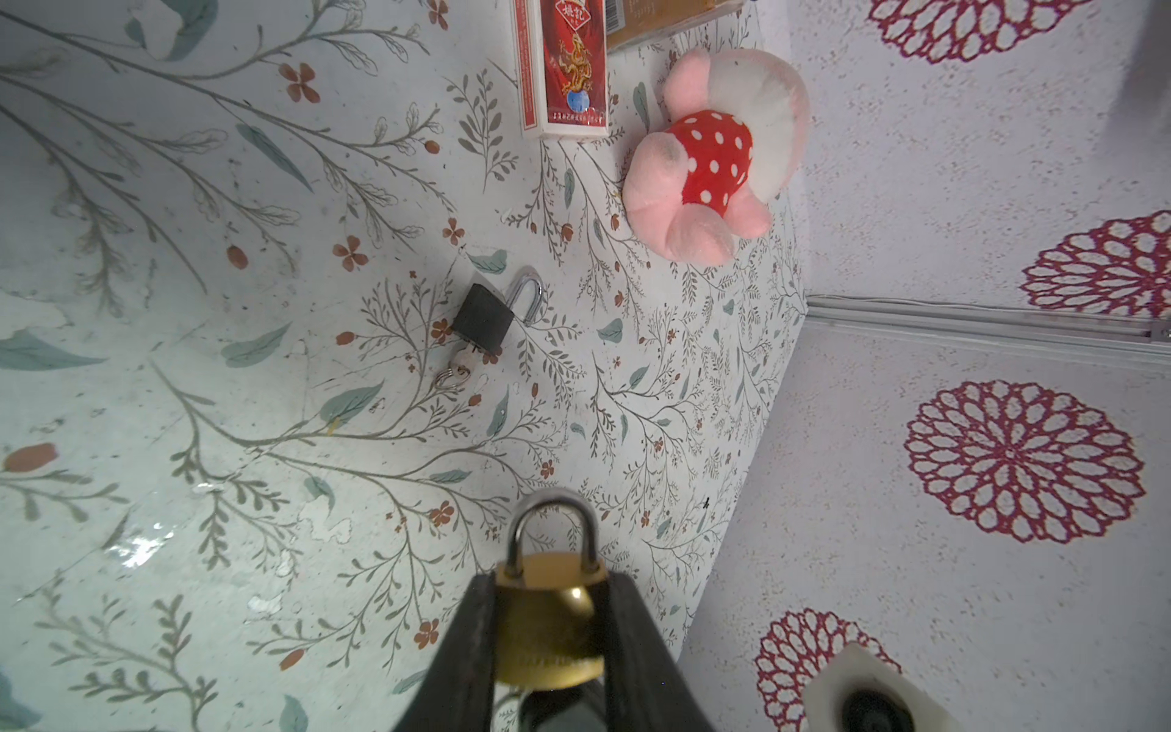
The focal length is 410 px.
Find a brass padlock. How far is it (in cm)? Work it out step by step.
Position in the image: (551, 585)
Opposite edges: (496, 588), (607, 589)
Apparent span = sqrt((607 - 496)^2 + (589 - 588)^2) = 111 px
Real span ≈ 2.3 cm
Depth = focal length * real span / apparent span = 410 * 2.3 / 111 = 8.5 cm
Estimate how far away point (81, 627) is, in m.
0.14
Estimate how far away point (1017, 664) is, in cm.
45.8
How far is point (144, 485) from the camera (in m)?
0.15
